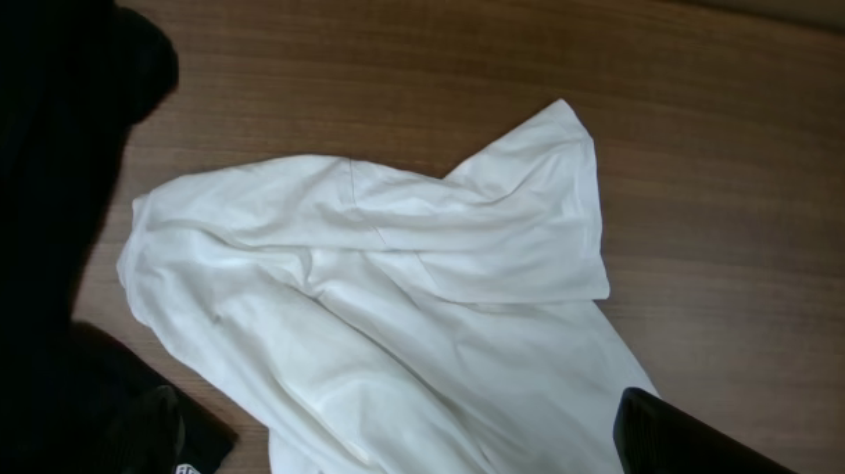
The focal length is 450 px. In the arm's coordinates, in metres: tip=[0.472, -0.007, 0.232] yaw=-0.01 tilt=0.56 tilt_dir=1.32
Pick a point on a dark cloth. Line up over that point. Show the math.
Dark cloth: at (70, 71)
Where the gripper would land: (351, 324)
Offset right in the picture: about -0.190 m
Offset up in the picture: about 0.169 m
Picture right, in the arm's axes = (cos(yaw), sin(yaw)) = (cos(-0.01), sin(-0.01)) = (1.000, -0.010)
Picture up, in the arm's axes = (-sin(yaw), cos(yaw)) = (0.010, 1.000)
Move = offset right * picture right + offset up * picture up = -0.190 * (1.000, -0.010) + 0.169 * (0.010, 1.000) = (-0.188, 0.171) m
Goal = tip + move = (0.472, -0.007) + (-0.188, 0.171) = (0.284, 0.164) m
Length of the move = sqrt((-0.188)^2 + 0.171^2) = 0.254 m
Lined up already (within 0.02 m)? 0.254 >= 0.02, so no
